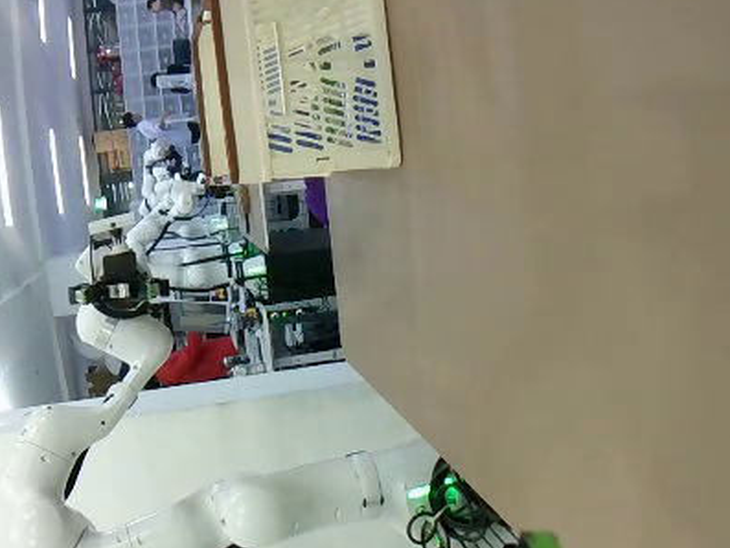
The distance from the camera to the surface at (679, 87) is 32.2 cm.
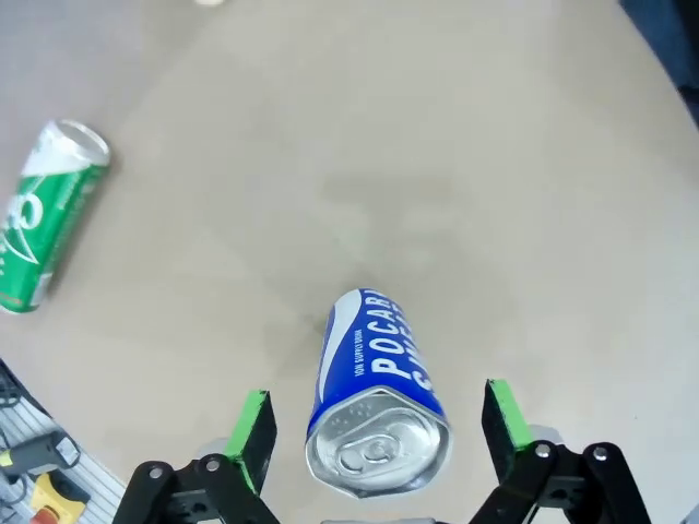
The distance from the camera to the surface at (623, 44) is 20.8 cm.
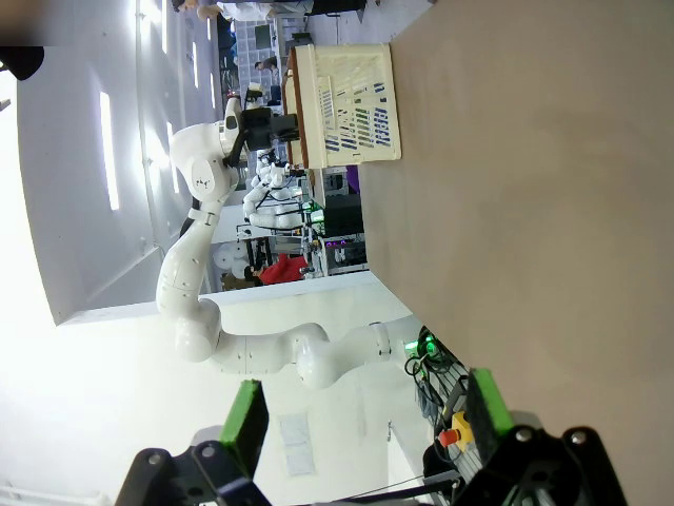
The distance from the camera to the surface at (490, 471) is 9.4 cm.
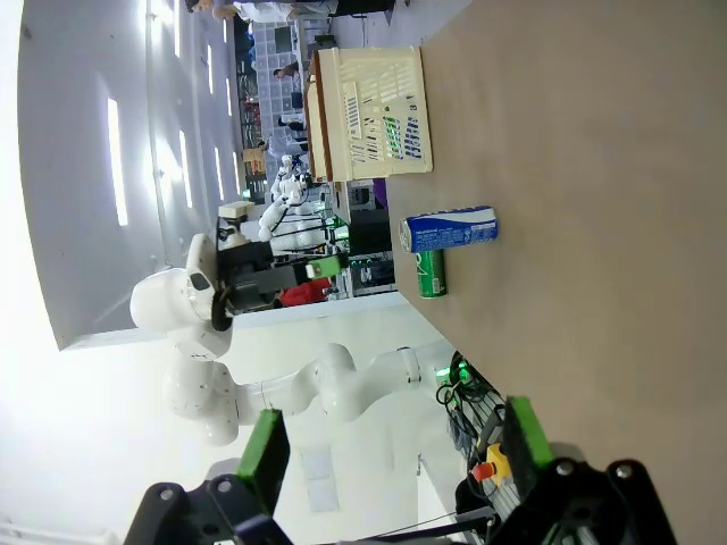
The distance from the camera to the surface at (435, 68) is 63.1 cm.
